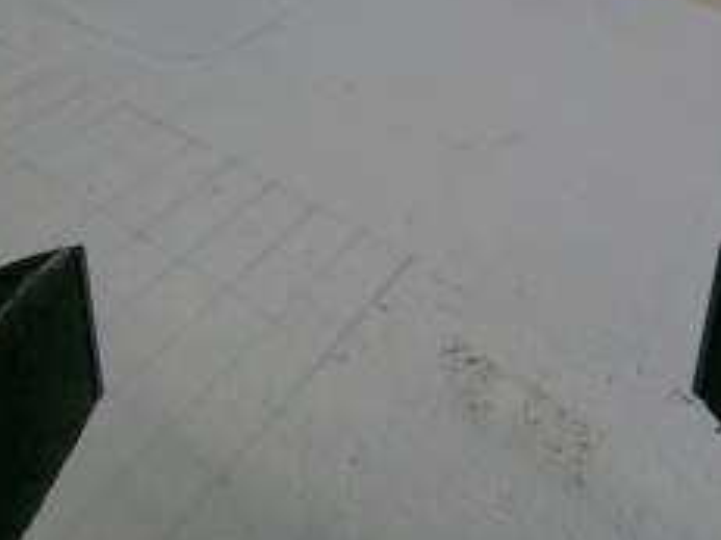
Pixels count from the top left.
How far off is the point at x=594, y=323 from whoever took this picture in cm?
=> 21.5
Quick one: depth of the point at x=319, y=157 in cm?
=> 25.7
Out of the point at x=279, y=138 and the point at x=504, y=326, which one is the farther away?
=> point at x=279, y=138
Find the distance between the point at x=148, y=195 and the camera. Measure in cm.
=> 23.5
